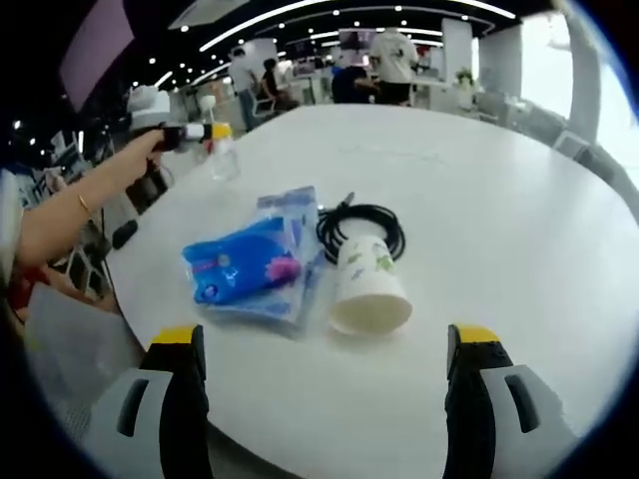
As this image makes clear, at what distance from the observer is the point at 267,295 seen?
217 millimetres

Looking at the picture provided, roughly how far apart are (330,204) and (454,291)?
0.222 meters

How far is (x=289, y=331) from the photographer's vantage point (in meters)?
0.195

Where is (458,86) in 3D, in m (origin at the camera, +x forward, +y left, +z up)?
(1.851, -1.805, 2.001)

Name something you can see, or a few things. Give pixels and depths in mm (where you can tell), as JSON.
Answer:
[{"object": "round white table", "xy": [479, 221], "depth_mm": 262}, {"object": "coiled black cable", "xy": [360, 222]}, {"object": "clear bag", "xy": [308, 233]}]

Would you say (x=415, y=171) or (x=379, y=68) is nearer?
(x=415, y=171)

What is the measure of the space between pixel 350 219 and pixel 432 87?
289.4cm

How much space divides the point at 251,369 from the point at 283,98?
330.9cm

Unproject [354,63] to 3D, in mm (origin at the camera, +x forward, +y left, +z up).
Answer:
(2329, -461, 2548)

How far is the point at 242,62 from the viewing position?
2.351 metres

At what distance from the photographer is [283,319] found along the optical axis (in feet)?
0.606

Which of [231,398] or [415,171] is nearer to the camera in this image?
[231,398]

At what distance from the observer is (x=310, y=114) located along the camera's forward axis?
853 mm

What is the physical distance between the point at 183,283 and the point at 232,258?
11.2 centimetres

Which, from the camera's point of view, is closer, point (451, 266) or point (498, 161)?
point (451, 266)

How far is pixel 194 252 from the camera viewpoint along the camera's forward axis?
0.211 m

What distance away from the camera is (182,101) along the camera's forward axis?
10.932ft

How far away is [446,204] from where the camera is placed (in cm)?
29.9
